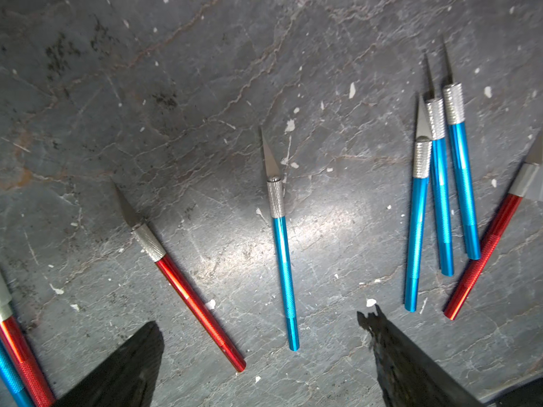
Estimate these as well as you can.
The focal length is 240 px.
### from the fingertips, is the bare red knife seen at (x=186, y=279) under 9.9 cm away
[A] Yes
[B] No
A

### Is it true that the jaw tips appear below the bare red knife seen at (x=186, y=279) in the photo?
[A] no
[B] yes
B

